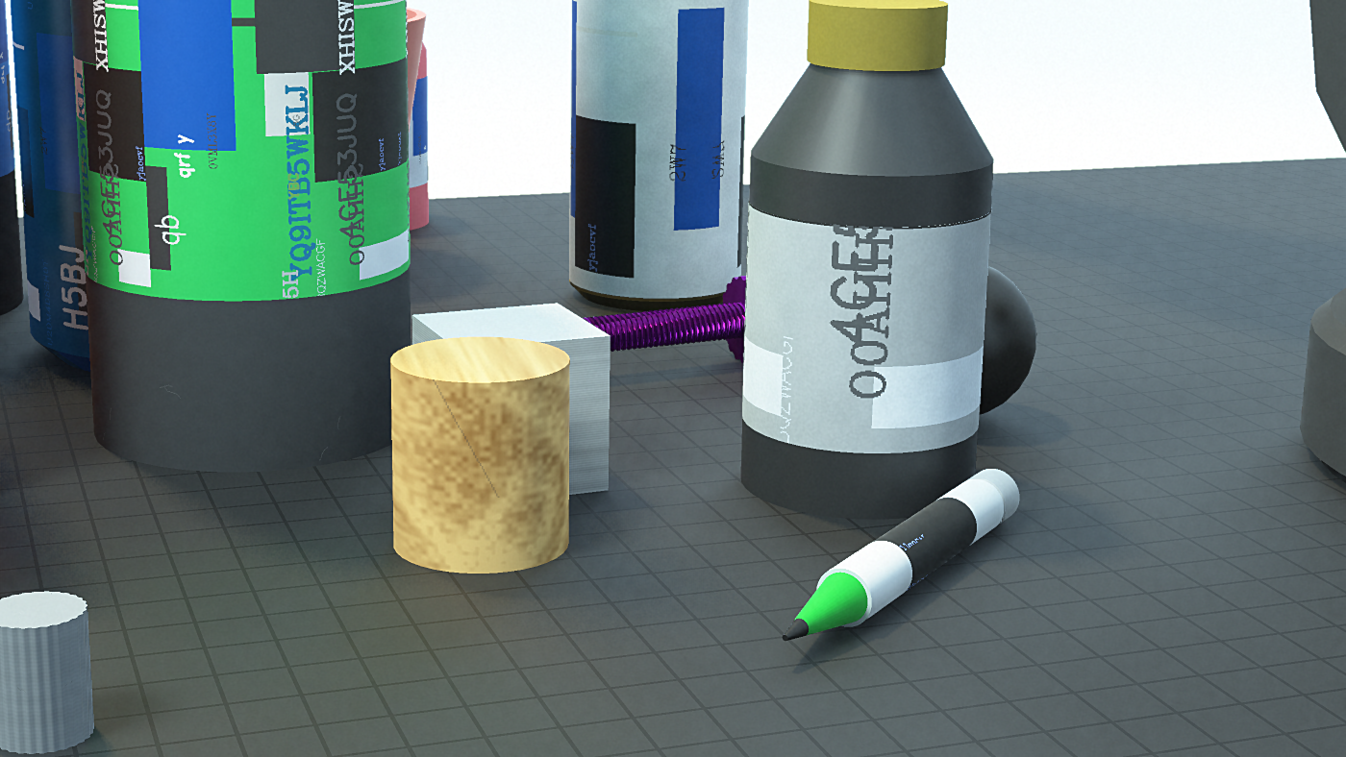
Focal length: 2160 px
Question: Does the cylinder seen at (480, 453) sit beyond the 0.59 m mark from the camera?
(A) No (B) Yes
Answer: A

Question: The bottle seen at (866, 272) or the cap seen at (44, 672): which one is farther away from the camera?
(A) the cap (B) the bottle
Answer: B

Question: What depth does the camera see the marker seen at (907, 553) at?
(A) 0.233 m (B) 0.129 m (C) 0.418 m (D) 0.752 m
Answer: C

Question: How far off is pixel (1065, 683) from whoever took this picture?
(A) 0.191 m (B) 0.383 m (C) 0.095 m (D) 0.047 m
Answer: B

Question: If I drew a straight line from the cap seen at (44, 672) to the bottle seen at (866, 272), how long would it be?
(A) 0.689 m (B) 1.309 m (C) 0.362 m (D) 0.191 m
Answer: D

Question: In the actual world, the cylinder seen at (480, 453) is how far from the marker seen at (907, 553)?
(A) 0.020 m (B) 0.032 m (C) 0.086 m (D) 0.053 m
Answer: C

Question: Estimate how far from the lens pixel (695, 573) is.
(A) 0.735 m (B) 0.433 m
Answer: B

